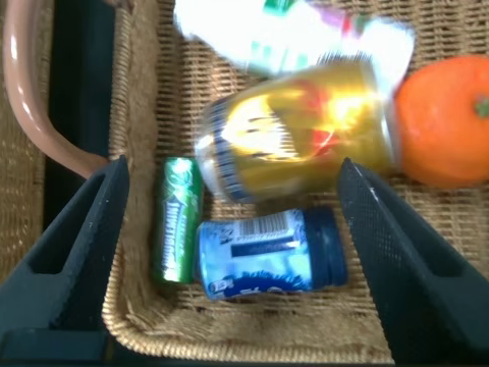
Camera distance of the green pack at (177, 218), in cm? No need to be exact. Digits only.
22
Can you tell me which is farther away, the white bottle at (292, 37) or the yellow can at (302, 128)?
white bottle
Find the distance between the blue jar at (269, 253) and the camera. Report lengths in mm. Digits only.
187
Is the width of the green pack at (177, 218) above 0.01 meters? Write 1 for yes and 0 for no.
1
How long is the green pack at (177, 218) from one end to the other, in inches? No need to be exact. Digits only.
3
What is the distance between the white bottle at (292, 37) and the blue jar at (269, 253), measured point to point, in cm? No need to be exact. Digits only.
13
